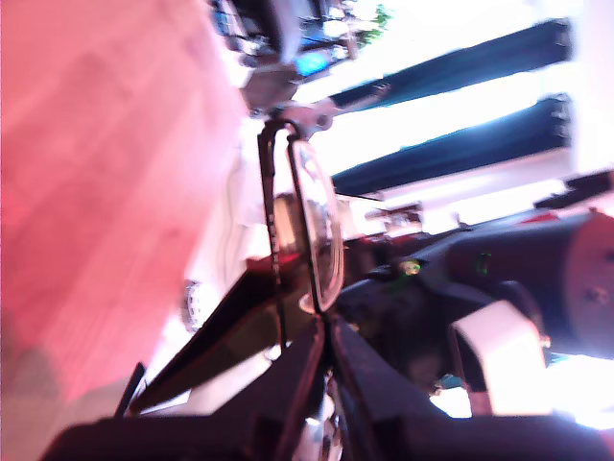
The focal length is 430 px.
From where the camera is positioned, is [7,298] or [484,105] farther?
[484,105]

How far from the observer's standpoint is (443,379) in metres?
0.215

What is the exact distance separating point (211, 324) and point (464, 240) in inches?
5.34

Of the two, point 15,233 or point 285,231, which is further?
point 15,233

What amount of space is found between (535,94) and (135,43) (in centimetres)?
408.5

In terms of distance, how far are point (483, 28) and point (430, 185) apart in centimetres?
131.5

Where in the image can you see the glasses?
(317, 220)

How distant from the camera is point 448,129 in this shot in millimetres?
3889

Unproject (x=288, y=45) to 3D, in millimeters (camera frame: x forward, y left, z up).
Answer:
(2139, 124, 934)

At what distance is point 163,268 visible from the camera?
1.135 ft

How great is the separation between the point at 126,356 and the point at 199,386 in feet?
0.448

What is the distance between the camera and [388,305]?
0.666ft

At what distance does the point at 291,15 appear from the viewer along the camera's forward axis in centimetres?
223.1

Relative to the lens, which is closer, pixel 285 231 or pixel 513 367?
pixel 513 367

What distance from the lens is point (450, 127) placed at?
388.4cm

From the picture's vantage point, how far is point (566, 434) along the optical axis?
0.176 ft

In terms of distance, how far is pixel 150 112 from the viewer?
0.381m

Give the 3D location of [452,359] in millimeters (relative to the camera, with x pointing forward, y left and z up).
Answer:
(218, -70, -62)
